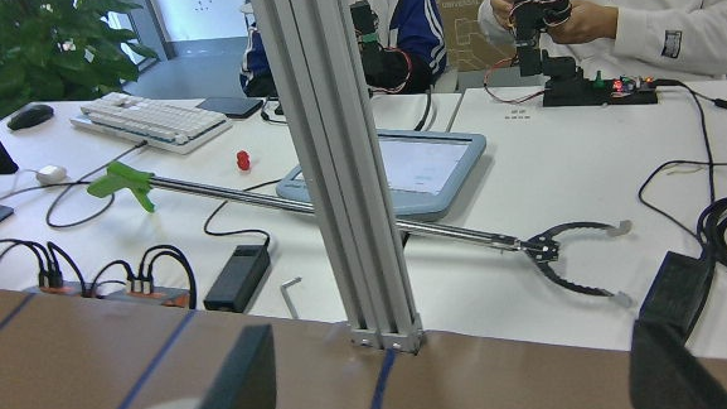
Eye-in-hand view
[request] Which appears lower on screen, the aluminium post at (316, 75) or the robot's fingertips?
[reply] The robot's fingertips.
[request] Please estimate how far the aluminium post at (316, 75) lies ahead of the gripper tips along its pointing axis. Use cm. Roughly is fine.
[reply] ~26 centimetres.
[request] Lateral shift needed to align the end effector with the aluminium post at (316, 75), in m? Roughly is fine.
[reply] Left: 0.08 metres.
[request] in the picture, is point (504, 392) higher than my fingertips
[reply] No.
